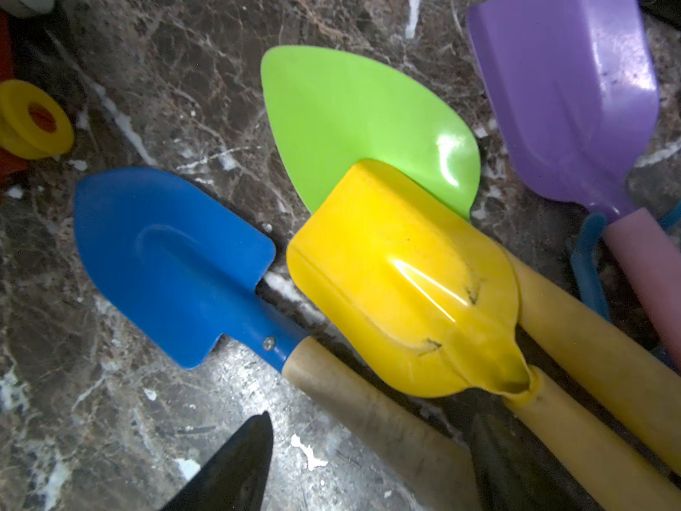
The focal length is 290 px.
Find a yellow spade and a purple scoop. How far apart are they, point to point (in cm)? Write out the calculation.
Yellow spade: at (419, 288), depth ≈ 10.3 cm
Purple scoop: at (564, 58), depth ≈ 12.2 cm
Offset in the image plane ≈ 11.1 cm
Depth offset = 12.2 − 10.3 = 1.9 cm
Straight-line distance = √(offset in the image plane² + depth offset²) = √(11.1² + 1.9²) = 11.3 cm
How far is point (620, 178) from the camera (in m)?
0.125
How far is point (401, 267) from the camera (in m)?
0.106
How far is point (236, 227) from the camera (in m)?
0.128
